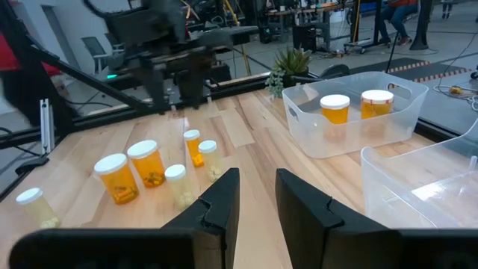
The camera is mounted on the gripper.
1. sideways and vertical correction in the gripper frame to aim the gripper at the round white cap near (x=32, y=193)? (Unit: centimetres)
27.8 left, then 12.5 down
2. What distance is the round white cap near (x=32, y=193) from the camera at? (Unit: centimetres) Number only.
30.9
